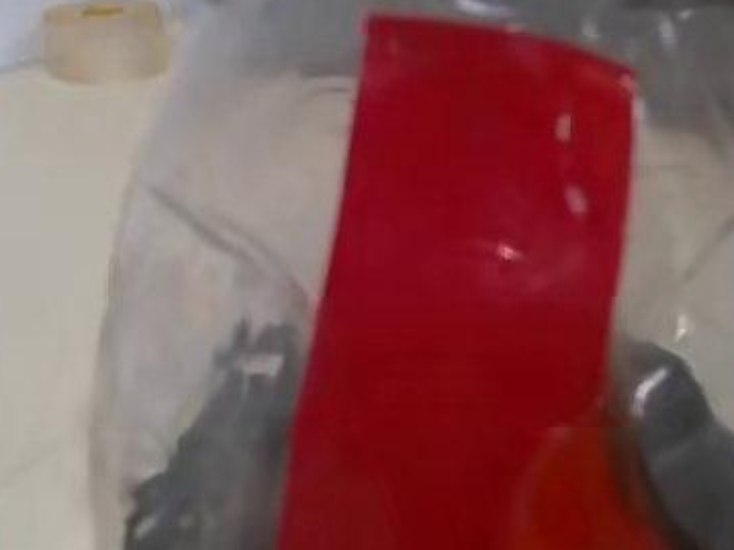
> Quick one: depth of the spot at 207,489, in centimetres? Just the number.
11.2
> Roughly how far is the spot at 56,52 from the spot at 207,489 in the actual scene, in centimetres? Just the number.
62.9
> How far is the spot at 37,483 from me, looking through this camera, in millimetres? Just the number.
272
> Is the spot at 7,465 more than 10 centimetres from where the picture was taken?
Yes.
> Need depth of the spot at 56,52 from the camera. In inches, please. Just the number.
25.9
